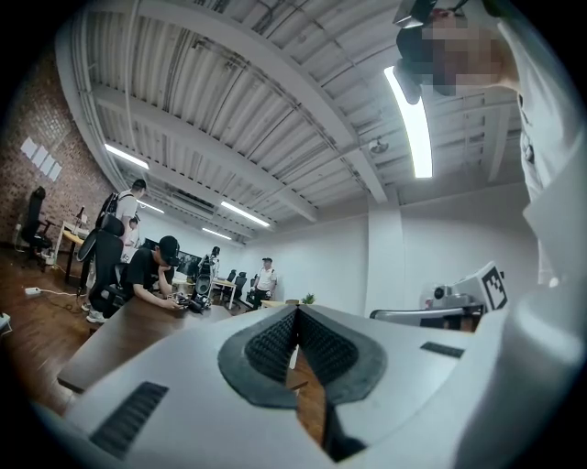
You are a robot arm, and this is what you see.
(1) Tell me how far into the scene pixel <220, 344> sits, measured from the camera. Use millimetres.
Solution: It's roughly 56 millimetres from the lens.
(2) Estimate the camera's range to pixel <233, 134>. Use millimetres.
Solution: Estimated at 1755 millimetres.
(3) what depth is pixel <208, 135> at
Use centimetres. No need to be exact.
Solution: 172 centimetres.
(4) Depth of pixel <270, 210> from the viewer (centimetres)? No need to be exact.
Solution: Its depth is about 382 centimetres.
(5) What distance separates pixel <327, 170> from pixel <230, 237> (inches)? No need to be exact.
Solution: Roughly 185 inches in a straight line.
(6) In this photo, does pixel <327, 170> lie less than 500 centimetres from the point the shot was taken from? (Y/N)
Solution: Y
